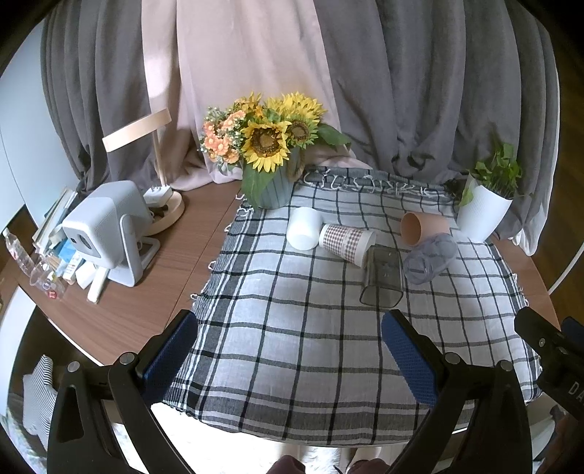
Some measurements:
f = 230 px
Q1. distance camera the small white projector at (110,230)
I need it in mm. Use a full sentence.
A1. In this image, the depth of the small white projector at (110,230) is roughly 300mm.

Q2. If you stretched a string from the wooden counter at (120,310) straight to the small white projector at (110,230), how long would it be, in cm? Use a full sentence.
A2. The straight-line distance between the wooden counter at (120,310) and the small white projector at (110,230) is 16.5cm.

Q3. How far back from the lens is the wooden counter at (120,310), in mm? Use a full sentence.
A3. From where the picture was taken, the wooden counter at (120,310) is about 345mm away.

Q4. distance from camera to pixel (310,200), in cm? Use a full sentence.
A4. The depth of pixel (310,200) is 56.2cm.

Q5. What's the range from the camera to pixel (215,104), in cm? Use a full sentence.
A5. Pixel (215,104) sits 45.2cm from the camera.

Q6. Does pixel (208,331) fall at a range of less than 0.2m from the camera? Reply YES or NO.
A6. NO.

